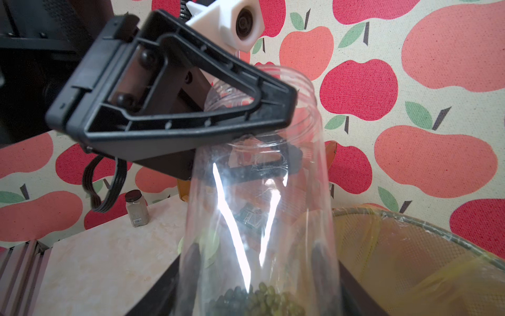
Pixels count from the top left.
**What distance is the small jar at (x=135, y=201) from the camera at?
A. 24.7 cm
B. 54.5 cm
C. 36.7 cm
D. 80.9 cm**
B

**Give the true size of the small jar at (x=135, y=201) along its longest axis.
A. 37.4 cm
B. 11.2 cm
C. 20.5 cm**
B

